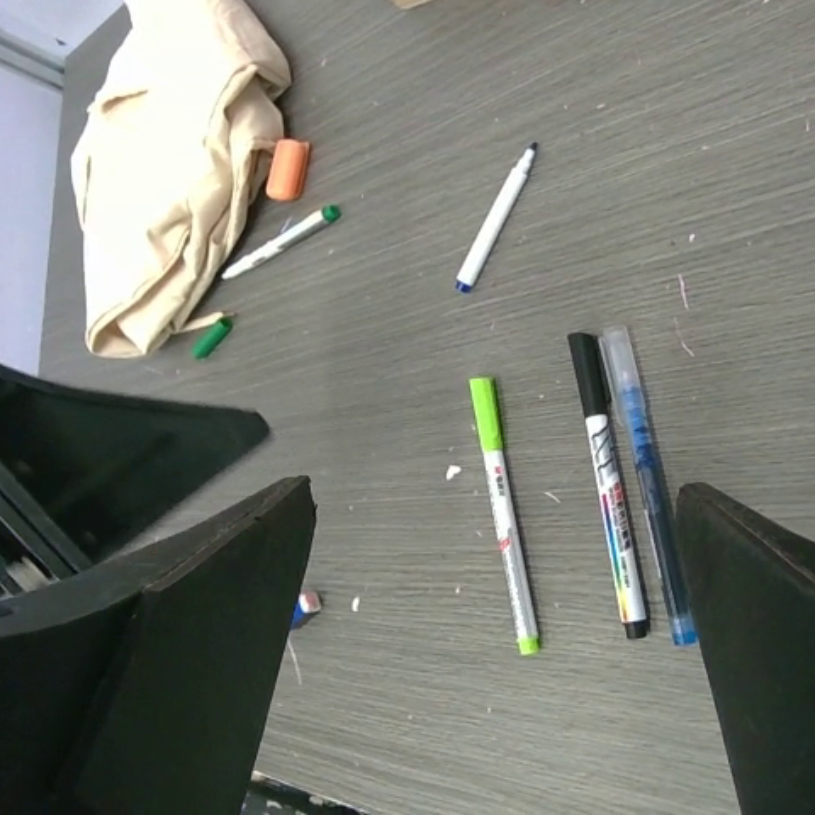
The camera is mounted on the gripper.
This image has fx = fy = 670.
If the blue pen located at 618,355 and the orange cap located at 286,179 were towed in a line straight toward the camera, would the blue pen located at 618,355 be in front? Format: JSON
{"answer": "yes"}
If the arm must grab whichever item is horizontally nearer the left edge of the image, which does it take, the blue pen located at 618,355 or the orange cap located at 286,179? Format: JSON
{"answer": "the orange cap"}
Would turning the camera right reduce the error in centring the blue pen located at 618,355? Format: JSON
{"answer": "yes"}
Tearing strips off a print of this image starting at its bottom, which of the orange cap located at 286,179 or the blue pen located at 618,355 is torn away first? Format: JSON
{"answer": "the blue pen"}
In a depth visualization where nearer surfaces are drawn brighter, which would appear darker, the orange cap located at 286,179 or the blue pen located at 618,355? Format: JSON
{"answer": "the orange cap"}
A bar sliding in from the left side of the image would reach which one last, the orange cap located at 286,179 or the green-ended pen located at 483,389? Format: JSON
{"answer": "the green-ended pen"}
